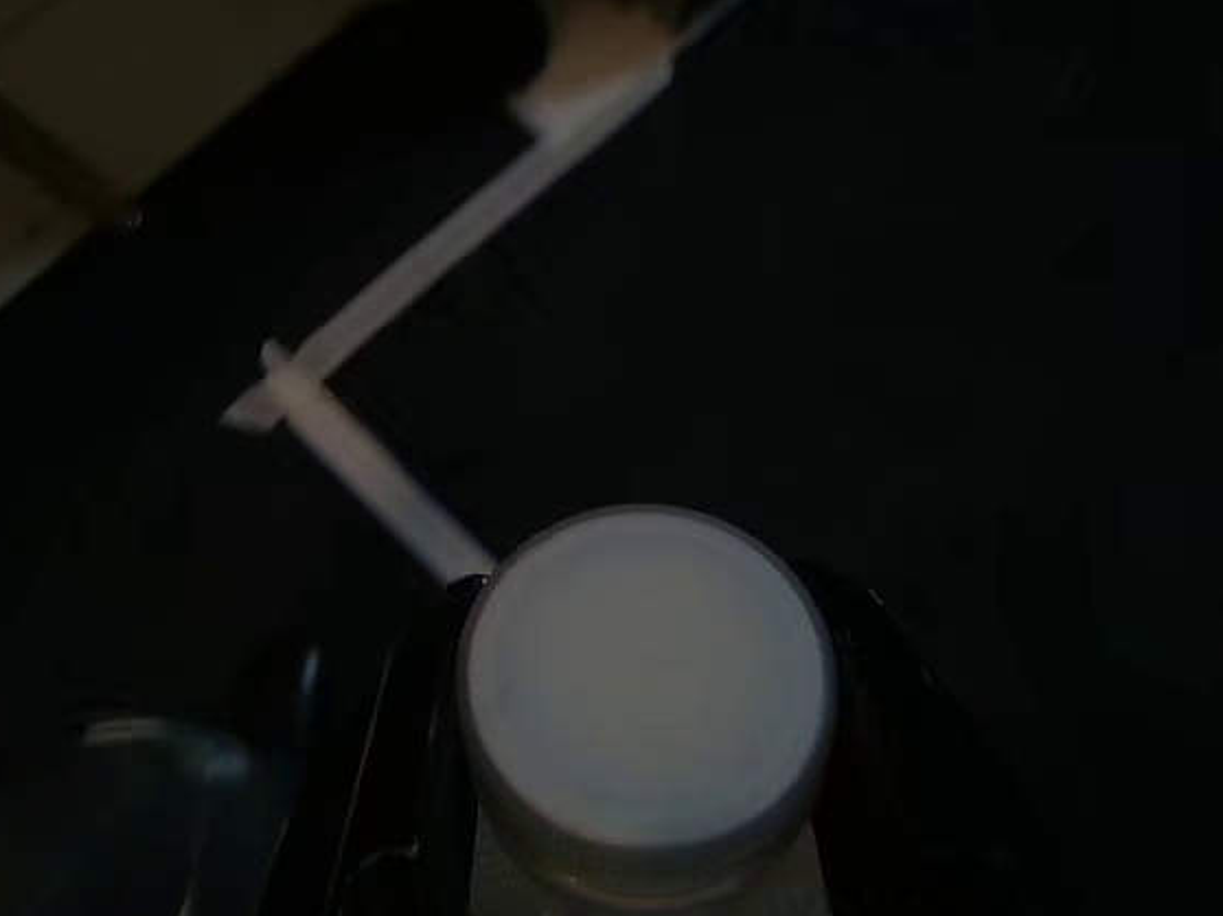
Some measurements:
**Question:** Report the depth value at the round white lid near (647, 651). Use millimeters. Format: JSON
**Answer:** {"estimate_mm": 75}

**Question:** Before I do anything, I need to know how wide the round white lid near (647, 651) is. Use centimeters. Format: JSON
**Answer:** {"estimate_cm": 3.1}

